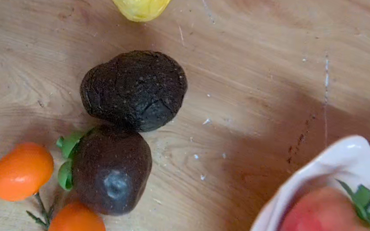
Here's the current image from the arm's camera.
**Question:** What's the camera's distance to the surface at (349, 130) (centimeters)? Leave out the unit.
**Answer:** 33.3

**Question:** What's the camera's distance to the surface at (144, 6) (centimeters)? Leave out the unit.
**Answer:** 23.2

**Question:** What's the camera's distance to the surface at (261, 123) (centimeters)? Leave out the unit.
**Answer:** 29.7

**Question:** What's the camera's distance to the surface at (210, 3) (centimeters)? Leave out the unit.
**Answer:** 29.5

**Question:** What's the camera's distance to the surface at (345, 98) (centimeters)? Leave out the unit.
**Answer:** 33.8

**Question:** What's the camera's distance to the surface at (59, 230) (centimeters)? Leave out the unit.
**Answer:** 18.5

